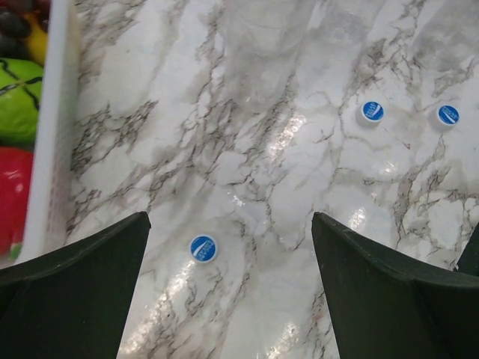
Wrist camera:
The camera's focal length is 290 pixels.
**Would the cap seen at (370, 115) get closer to the centre if the camera's view shifted left?**
no

**To wedge a folded napkin into the gap between the cap seen at (370, 115) and the marble, which side of the cap seen at (370, 115) should it go against, from the camera's view: right or left?**
left

**If the left and right halves of the photo were swapped, would the marble end up in the left half?**
no

